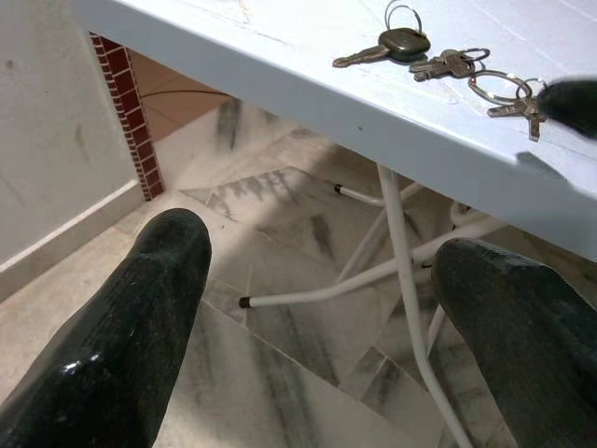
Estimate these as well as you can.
Does the spot at pixel column 302, row 27 lie beyond 10cm of the camera? -> yes
How far are the spot at pixel column 465, row 145 and the white table legs at column 402, row 243 from each other? (Unit: cm) Digits only. -> 37.8
Between the spot at pixel column 452, row 39 and the spot at pixel column 302, row 27, how far is it? (Unit: cm) Digits only. -> 11.9
